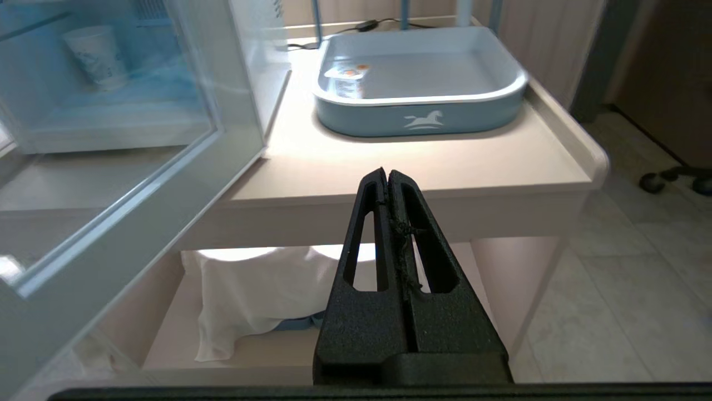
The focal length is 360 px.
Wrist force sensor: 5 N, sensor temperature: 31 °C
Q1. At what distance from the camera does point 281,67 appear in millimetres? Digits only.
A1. 671

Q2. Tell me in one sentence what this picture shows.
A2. A black gripper points toward a pale table holding a blue-grey tray, with an open glass-paned door on the left.

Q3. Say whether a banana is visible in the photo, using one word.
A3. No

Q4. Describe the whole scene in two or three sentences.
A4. A black two-fingered gripper reaches toward a pale cart or table with a blue-grey tray bearing a white horse logo on top. On the left, a door with a clear pane stands open and a patterned cup can be seen through it, while white material sits on the shelf below the tabletop. A tiled floor and a dark caster wheel are visible on the right.

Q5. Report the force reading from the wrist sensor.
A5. The wrist force sensor reads 5 N.

